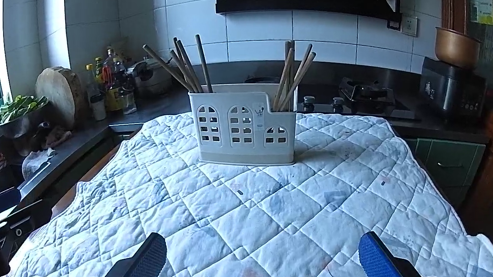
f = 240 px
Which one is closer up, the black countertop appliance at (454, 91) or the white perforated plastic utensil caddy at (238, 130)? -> The white perforated plastic utensil caddy
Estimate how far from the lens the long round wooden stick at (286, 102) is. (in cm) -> 38.9 centimeters
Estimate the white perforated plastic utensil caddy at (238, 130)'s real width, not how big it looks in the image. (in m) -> 0.187 meters
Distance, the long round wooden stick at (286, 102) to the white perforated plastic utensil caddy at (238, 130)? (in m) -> 0.101 meters
